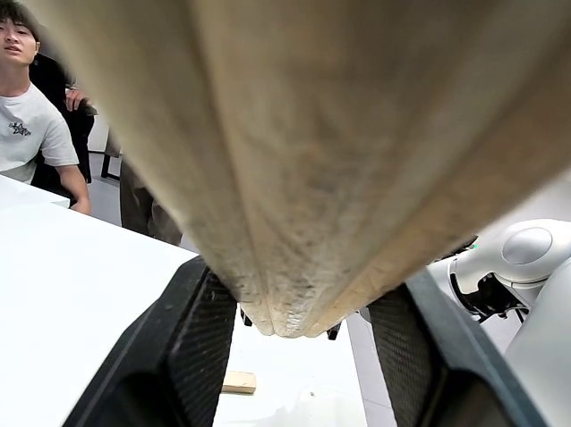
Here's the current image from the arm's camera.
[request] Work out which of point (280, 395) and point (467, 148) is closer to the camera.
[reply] point (467, 148)
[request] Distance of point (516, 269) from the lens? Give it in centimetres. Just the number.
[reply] 24.5
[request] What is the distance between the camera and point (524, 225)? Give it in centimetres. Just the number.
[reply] 25.3
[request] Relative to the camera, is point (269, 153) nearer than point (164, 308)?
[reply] yes
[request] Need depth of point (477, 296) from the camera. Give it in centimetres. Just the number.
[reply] 28.5
